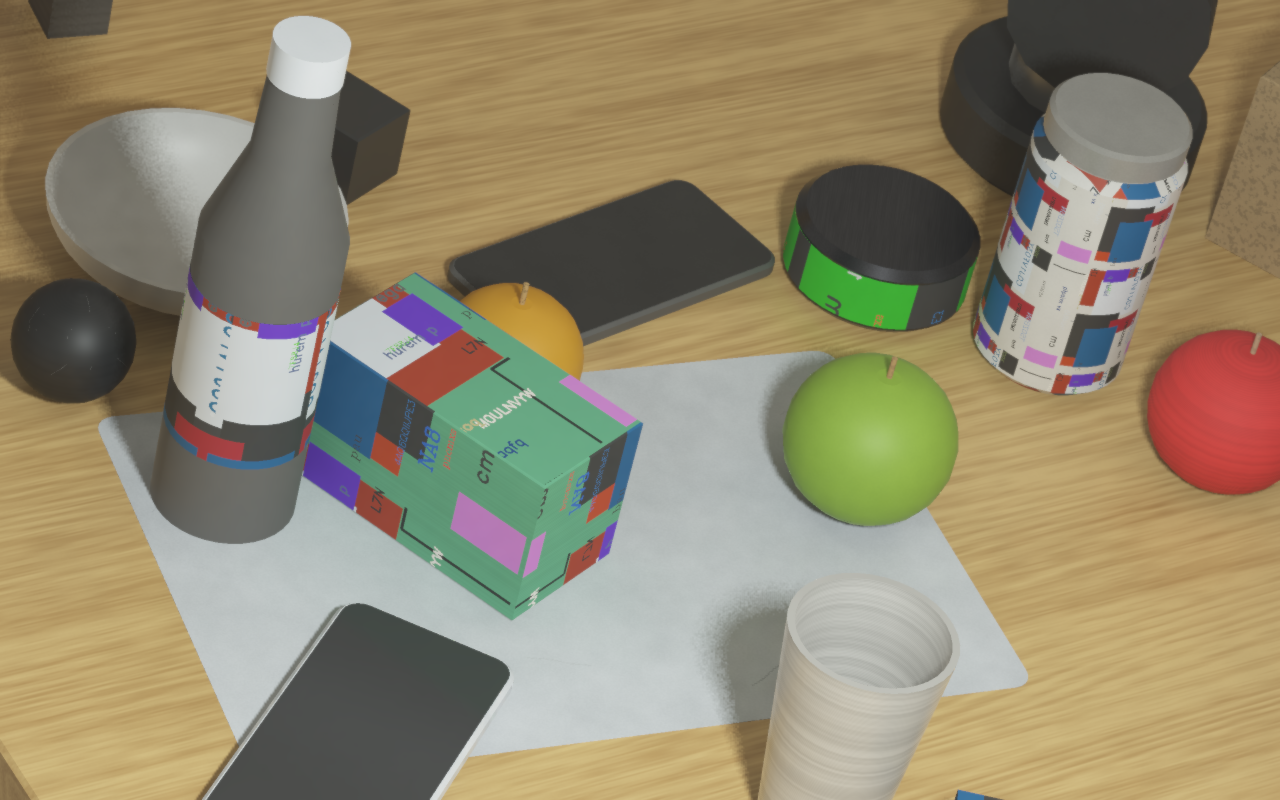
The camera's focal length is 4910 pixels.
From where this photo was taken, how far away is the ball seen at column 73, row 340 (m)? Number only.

2.00

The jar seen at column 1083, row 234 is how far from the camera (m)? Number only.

2.11

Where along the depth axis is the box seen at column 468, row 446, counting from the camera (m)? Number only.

1.96

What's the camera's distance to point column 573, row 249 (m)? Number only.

2.17

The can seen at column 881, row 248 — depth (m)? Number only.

2.18

